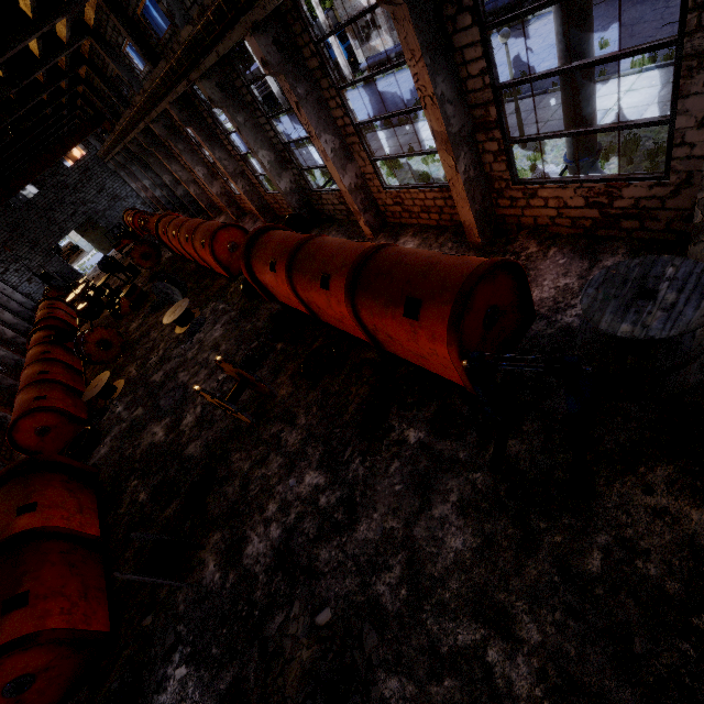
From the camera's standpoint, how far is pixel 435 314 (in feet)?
20.3

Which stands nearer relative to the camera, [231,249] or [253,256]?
[253,256]

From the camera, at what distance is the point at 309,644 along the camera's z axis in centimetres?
569

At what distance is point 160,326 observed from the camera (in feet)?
59.6

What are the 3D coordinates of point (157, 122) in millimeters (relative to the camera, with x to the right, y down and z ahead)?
(-10247, -12105, 18578)

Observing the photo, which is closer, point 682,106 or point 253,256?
point 682,106

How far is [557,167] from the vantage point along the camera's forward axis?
10602mm

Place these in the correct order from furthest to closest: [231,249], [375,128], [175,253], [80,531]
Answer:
[175,253] → [375,128] → [231,249] → [80,531]

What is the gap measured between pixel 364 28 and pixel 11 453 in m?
40.5

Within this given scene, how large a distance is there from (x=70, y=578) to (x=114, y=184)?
44.1 metres

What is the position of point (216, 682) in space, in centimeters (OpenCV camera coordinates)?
(-239, 581, 619)

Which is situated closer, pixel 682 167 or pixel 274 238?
pixel 682 167

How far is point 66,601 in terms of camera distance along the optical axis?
7.70 metres

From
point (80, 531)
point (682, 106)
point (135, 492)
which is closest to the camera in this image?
point (682, 106)

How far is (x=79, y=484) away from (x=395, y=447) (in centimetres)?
1075

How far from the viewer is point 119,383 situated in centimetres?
1634

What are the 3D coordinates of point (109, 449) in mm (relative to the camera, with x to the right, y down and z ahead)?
(-9039, 3628, 13117)

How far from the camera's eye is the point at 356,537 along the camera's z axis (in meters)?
6.46

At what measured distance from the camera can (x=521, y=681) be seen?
437cm

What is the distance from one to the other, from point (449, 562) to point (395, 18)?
9205 mm

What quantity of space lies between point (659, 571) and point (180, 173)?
28.8m

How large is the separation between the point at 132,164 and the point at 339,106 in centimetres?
3189

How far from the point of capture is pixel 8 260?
119 ft
